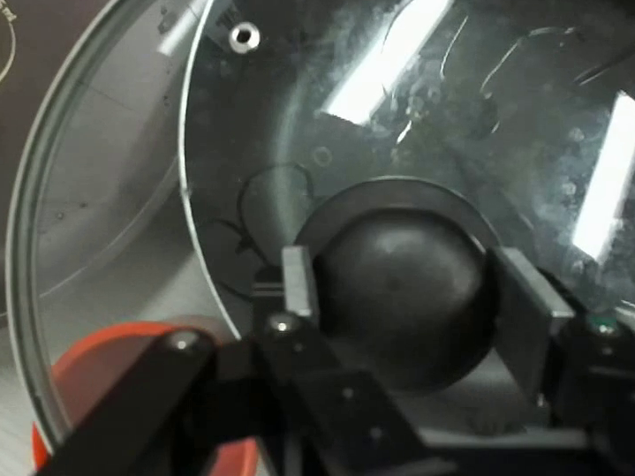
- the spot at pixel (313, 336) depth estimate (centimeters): 12.3
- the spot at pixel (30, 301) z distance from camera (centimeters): 20.0
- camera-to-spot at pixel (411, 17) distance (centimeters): 20.3
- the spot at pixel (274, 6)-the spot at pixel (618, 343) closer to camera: spot at pixel (618, 343)
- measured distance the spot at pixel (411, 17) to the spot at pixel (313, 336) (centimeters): 12.3
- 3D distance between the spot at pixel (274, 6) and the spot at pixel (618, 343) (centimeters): 14.2
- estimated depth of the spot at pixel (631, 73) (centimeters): 20.6
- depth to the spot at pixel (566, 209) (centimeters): 20.5
